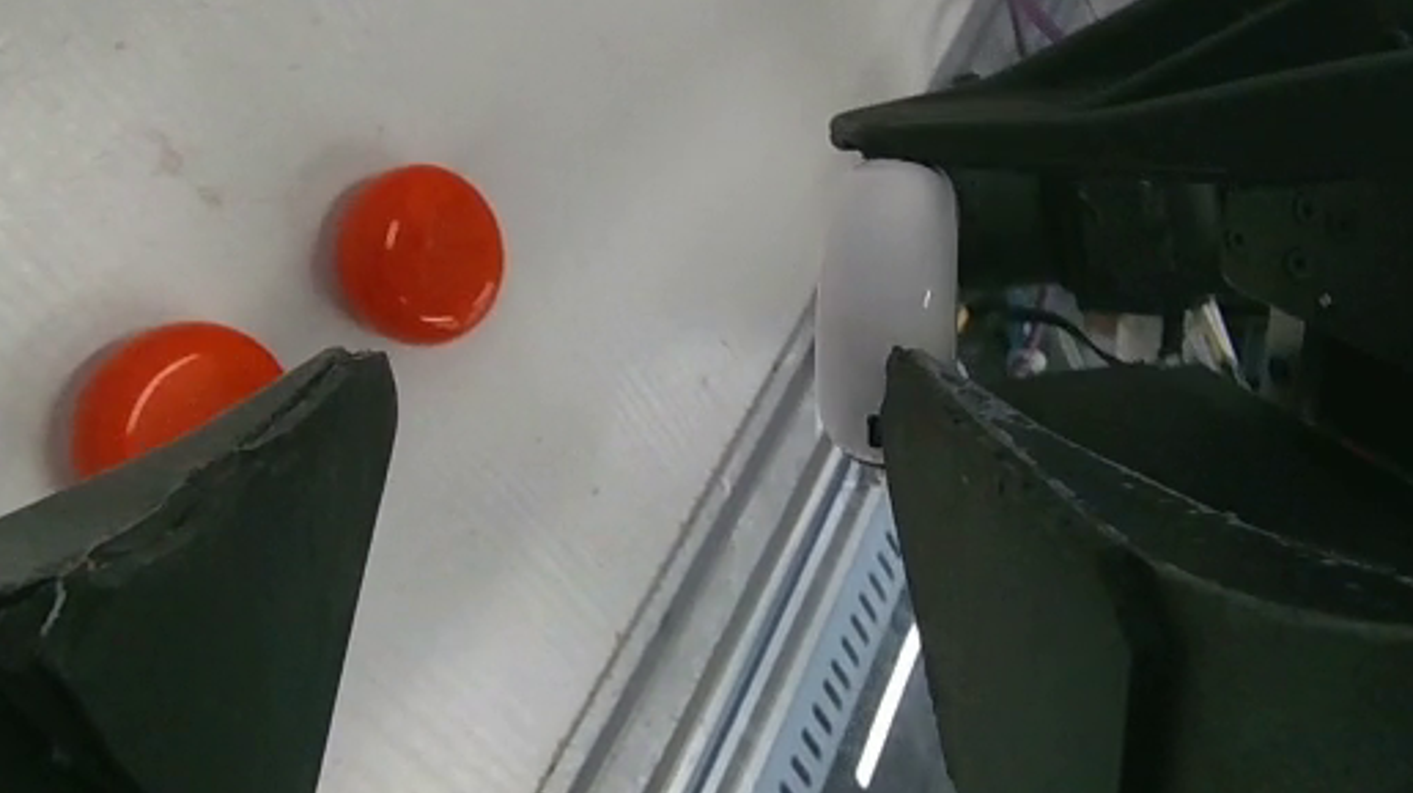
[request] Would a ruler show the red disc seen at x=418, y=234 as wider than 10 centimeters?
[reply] No.
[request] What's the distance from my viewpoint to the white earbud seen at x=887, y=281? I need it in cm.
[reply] 15.8
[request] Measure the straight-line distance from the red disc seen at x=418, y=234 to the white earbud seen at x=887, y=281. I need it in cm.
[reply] 15.5
